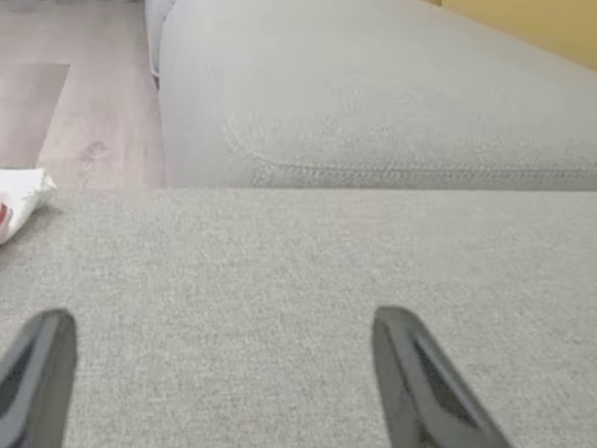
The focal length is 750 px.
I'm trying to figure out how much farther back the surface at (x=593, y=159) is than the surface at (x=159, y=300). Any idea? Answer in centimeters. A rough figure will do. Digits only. 39
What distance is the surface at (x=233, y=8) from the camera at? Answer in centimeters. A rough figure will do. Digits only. 126
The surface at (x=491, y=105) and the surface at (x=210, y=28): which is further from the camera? surface at (x=210, y=28)
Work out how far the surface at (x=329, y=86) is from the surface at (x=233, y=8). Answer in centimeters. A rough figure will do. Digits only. 53
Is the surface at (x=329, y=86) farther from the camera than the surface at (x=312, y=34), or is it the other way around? surface at (x=312, y=34)
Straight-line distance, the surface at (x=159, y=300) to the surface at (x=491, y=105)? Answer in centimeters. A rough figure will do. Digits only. 54
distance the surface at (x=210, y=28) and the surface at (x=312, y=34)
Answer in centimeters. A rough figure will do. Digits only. 20
